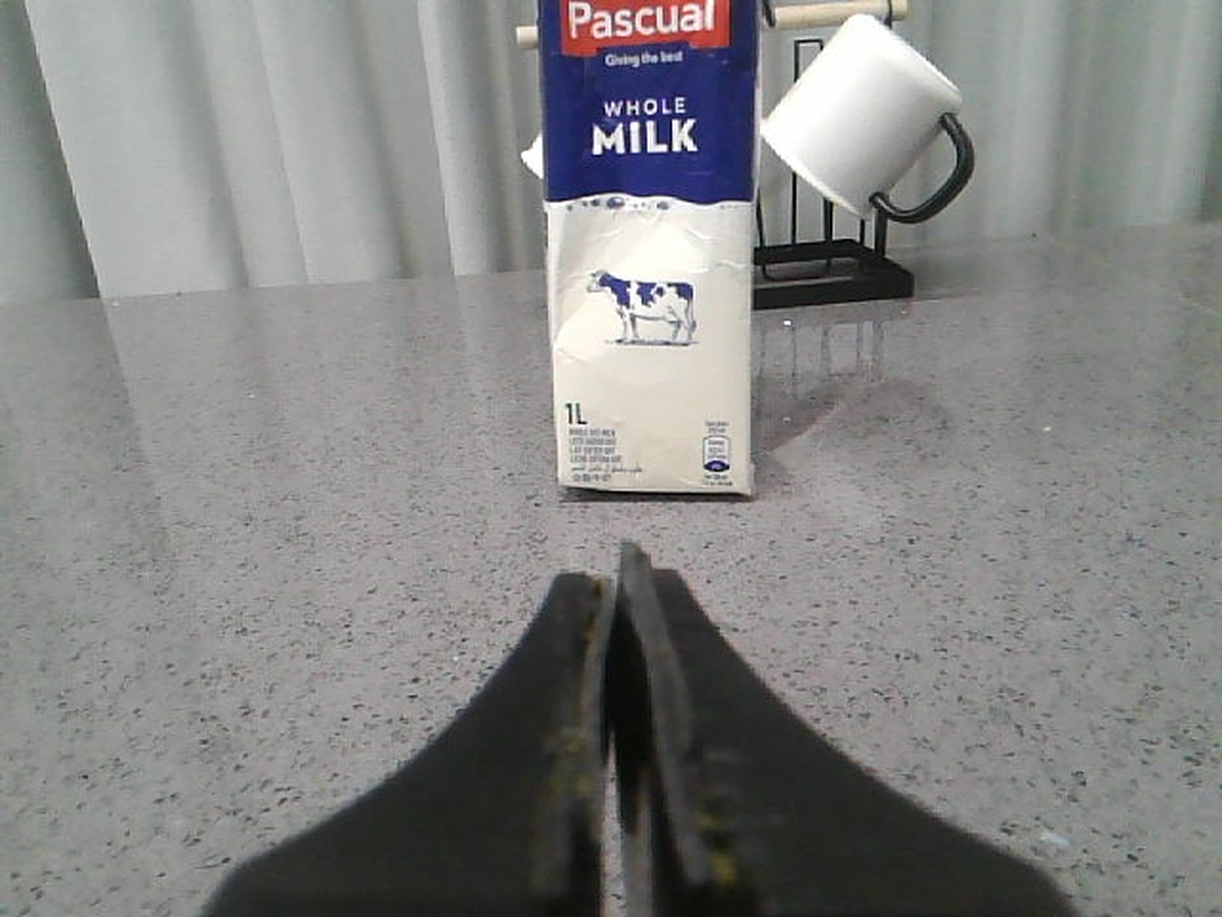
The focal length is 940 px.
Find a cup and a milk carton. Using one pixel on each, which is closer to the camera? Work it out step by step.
Cup: pixel (871, 104), depth ≈ 53.3 cm
Milk carton: pixel (652, 96), depth ≈ 30.8 cm
Comparison: 30.8 < 53.3
Closer to the camera: milk carton
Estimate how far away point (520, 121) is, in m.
0.742
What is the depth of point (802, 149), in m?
0.546
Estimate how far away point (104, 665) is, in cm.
28.6
